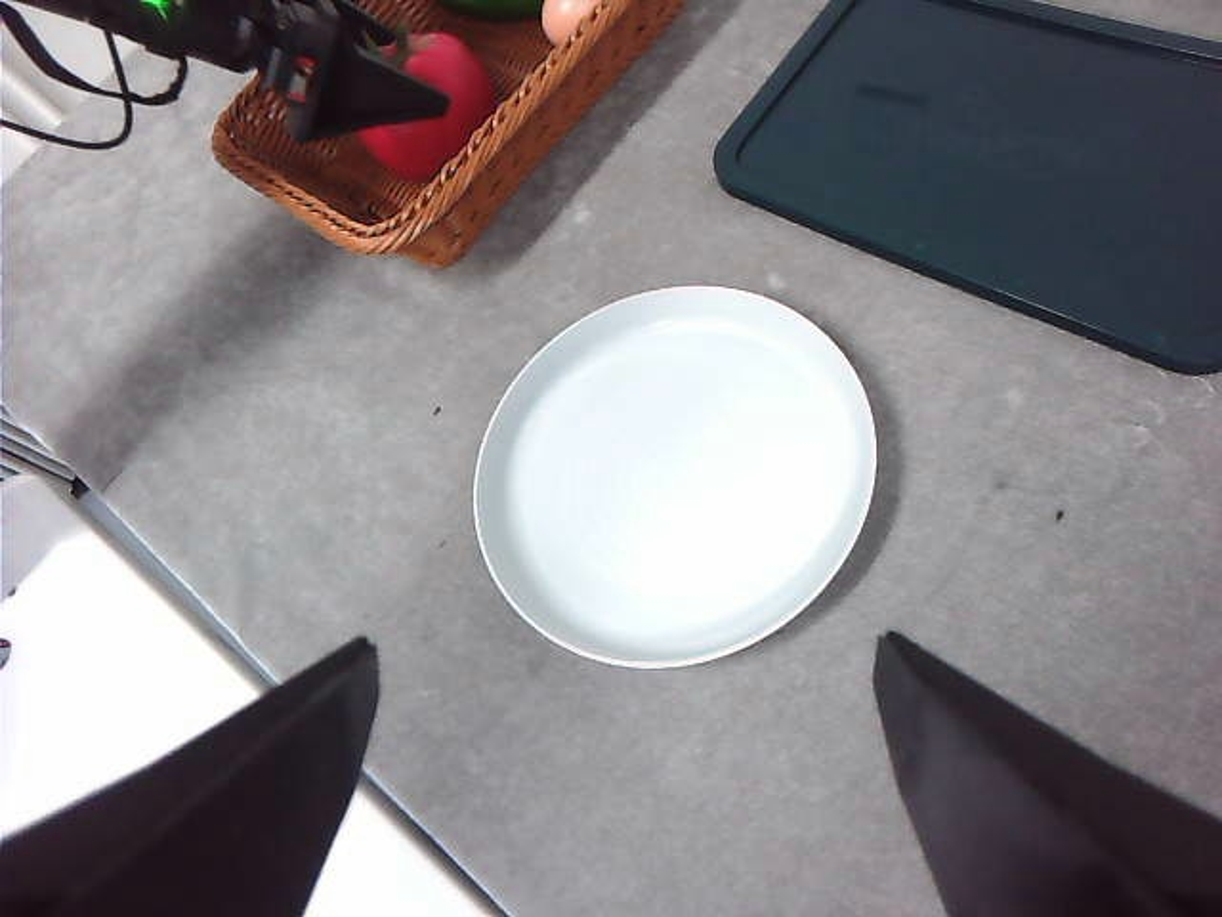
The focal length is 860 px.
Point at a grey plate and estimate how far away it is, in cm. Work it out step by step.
Location: (678, 470)
Opposite edges: (474, 477), (875, 477)
Span in pixels = 875 - 474 = 401 px
Actual span: about 18.6 cm
Distance = focal length * actual span / span in pixels = 860 * 18.6 / 401 = 39.9 cm
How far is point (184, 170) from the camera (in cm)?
62.2
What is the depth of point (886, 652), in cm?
11.8
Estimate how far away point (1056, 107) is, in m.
0.416
